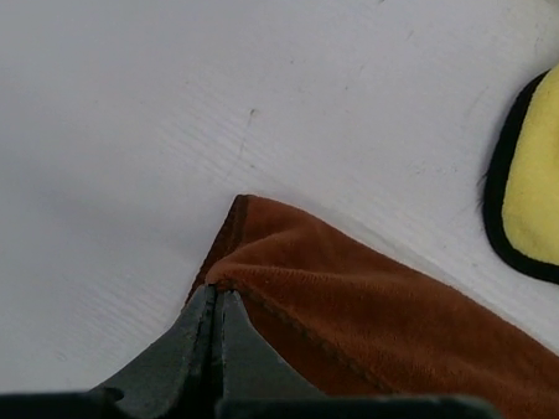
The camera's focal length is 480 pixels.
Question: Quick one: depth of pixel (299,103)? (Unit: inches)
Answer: Maybe 9.8 inches.

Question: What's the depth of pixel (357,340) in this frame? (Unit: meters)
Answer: Roughly 0.228 meters.

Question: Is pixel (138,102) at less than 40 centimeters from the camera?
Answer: Yes

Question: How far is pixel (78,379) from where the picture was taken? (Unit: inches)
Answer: That's 9.4 inches.

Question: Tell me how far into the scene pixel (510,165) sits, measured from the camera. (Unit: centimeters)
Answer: 24.2 centimeters.

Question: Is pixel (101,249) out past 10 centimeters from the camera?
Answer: Yes

